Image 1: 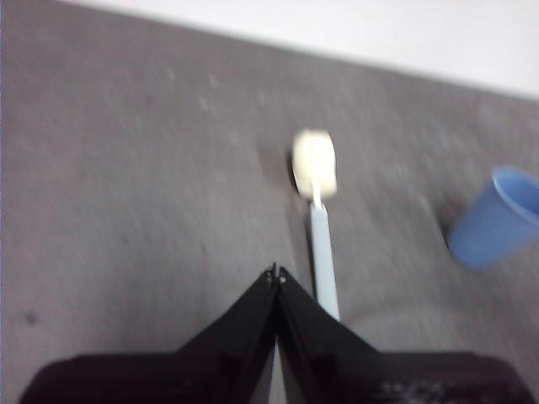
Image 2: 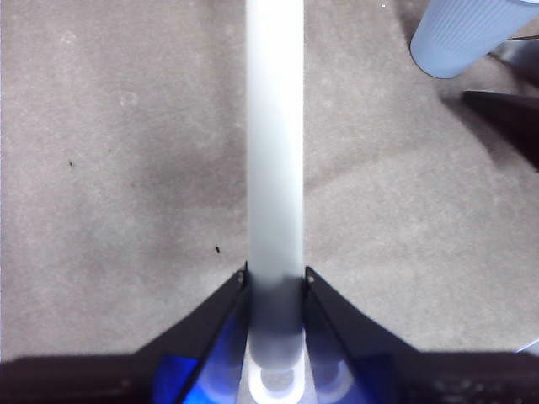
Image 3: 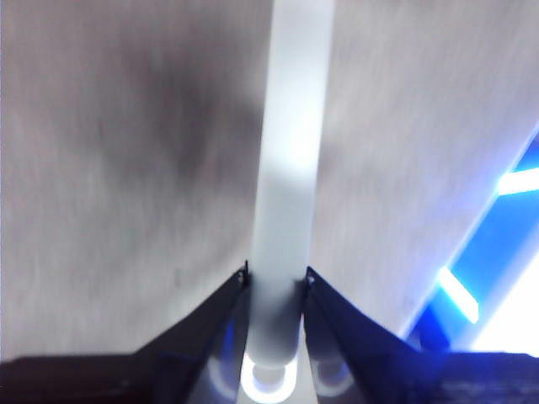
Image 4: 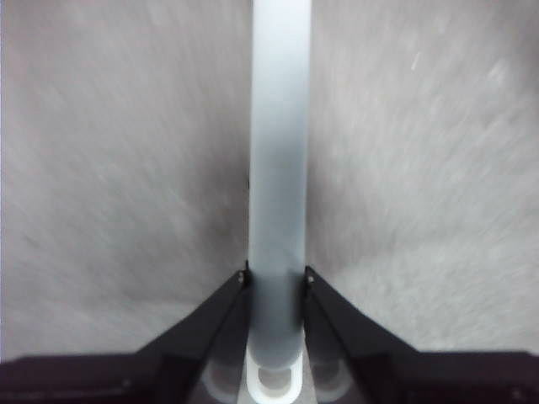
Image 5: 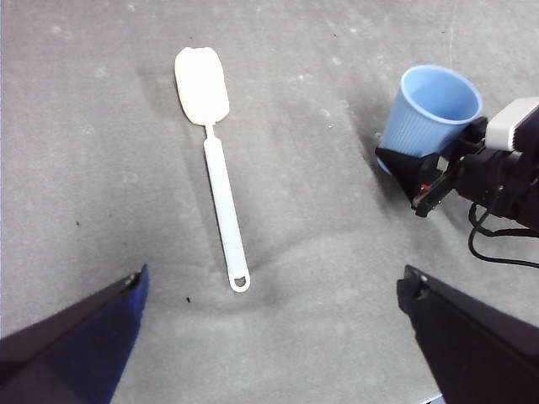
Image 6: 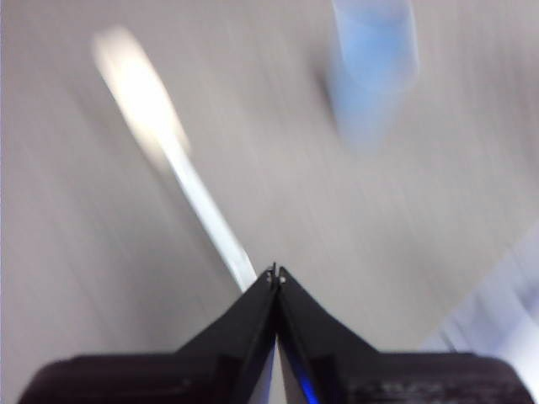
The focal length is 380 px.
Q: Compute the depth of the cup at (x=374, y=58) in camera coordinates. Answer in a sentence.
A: The z-distance from the camera to the cup at (x=374, y=58) is 41.5 centimeters.
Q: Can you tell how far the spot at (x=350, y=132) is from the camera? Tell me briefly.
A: The scene depth at the spot at (x=350, y=132) is 48.6 centimeters.
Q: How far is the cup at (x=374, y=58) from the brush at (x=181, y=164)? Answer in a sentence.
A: The cup at (x=374, y=58) and the brush at (x=181, y=164) are 24.5 centimeters apart.
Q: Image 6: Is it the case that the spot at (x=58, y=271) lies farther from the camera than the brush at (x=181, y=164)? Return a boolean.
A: false
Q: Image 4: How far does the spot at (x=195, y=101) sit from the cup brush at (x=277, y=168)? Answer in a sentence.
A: Between the cup brush at (x=277, y=168) and the spot at (x=195, y=101), the distance is 20.6 centimeters.
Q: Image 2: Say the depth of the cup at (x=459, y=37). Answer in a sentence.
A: The distance between the lens and the cup at (x=459, y=37) is 30.4 centimeters.
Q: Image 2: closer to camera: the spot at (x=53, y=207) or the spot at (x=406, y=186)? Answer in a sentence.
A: Out of the spot at (x=53, y=207) and the spot at (x=406, y=186), closest to the camera is the spot at (x=53, y=207).
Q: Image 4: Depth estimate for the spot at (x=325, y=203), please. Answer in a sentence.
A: Along the camera's viewing axis, the spot at (x=325, y=203) is 27.4 centimeters out.
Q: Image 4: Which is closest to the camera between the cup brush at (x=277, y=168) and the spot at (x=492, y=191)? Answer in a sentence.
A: Of the cup brush at (x=277, y=168) and the spot at (x=492, y=191), the camera is closer to the cup brush at (x=277, y=168).
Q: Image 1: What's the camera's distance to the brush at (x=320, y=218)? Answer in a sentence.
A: The range from the camera to the brush at (x=320, y=218) is 42.1 centimeters.
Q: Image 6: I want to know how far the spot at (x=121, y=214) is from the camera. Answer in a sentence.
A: Relative to the camera, the spot at (x=121, y=214) sits at a depth of 40.7 centimeters.
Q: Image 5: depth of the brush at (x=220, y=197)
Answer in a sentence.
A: Along the camera's viewing axis, the brush at (x=220, y=197) is 38.3 centimeters out.
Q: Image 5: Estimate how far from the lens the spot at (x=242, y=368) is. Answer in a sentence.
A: The estimated depth of the spot at (x=242, y=368) from the camera is 32.9 centimeters.
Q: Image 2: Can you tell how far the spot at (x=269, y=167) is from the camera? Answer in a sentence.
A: Judging by eye, the spot at (x=269, y=167) is 11.2 centimeters from the camera.
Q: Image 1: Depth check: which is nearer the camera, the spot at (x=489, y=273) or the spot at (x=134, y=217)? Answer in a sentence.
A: Checking the spot at (x=489, y=273) against the spot at (x=134, y=217), the one with less depth is the spot at (x=134, y=217).
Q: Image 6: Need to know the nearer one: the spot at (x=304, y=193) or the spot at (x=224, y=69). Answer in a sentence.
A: For the spot at (x=304, y=193) versus the spot at (x=224, y=69), closer to the camera is the spot at (x=304, y=193).
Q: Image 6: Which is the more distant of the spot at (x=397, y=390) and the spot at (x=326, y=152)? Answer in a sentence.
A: Of the spot at (x=397, y=390) and the spot at (x=326, y=152), the more remote from the camera is the spot at (x=326, y=152).
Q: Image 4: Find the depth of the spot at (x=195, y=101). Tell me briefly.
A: The depth of the spot at (x=195, y=101) is 29.7 centimeters.
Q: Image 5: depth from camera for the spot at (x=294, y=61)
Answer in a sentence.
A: The spot at (x=294, y=61) has a depth from the camera of 54.5 centimeters.
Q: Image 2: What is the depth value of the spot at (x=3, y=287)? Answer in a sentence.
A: The camera sees the spot at (x=3, y=287) at a depth of 25.0 centimeters.
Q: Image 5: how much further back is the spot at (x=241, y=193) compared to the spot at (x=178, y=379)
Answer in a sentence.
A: The additional distance from the camera to the spot at (x=241, y=193), beyond the spot at (x=178, y=379), is 10.3 centimeters.
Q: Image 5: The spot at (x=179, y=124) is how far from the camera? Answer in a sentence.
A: The spot at (x=179, y=124) lies at roughly 44.0 centimeters from the camera.
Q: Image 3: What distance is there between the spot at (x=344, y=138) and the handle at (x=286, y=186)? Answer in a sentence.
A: The spot at (x=344, y=138) and the handle at (x=286, y=186) are 15.3 centimeters apart.
